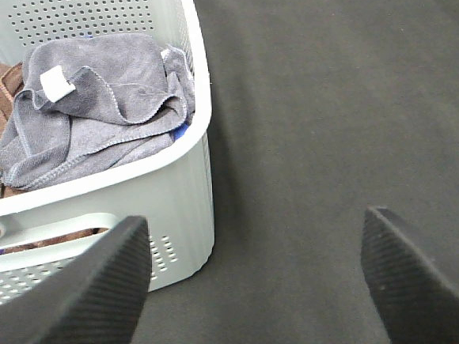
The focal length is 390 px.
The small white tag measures 2.5cm across.
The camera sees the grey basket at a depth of 25.2cm.
